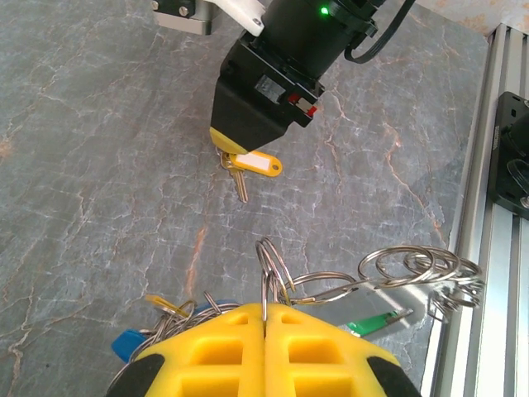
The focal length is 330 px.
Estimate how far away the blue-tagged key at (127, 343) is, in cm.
20.4
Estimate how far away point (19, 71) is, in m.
0.292
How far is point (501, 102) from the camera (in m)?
0.423
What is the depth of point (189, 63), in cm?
34.4
